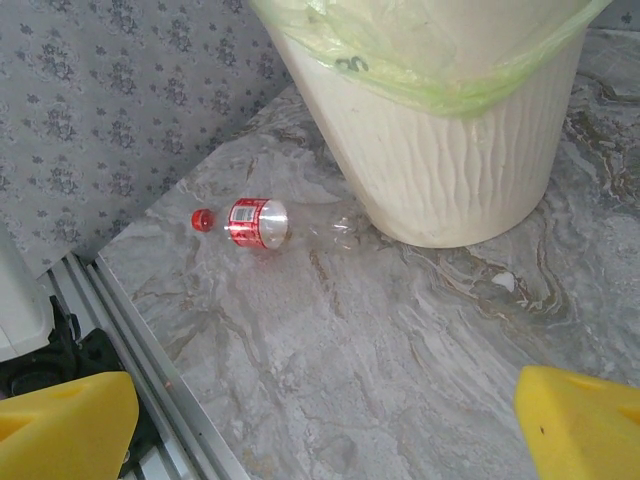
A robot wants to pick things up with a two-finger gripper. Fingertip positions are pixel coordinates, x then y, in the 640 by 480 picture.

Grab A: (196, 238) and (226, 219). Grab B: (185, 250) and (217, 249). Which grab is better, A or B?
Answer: A

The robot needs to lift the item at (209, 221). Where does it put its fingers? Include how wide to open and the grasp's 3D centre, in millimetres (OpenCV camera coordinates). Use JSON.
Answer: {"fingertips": [[197, 246], [224, 209]], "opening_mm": 65, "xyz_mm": [-152, -18, 540]}

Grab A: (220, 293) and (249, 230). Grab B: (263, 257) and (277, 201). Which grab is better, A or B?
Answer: B

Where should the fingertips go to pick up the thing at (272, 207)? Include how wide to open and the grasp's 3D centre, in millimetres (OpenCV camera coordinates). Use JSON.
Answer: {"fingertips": [[229, 246], [291, 209]], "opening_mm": 89, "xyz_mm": [-76, -16, 483]}

